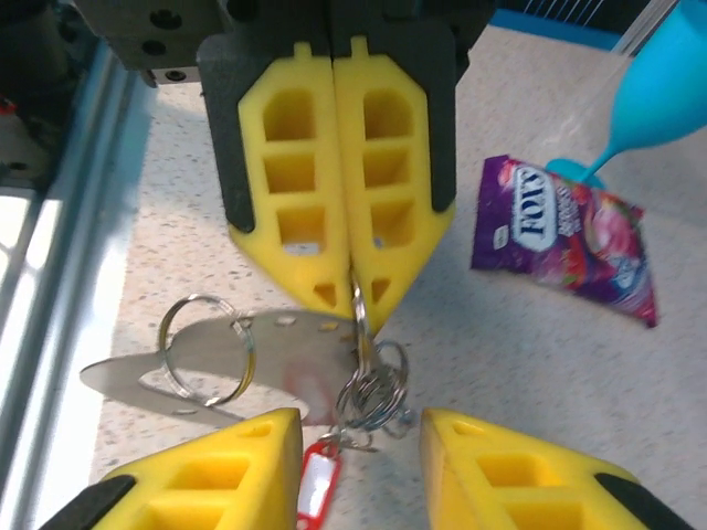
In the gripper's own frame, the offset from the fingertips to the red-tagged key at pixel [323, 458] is 2.0 cm left, 13.6 cm down and 10.6 cm forward.
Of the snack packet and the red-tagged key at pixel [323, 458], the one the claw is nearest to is the red-tagged key.
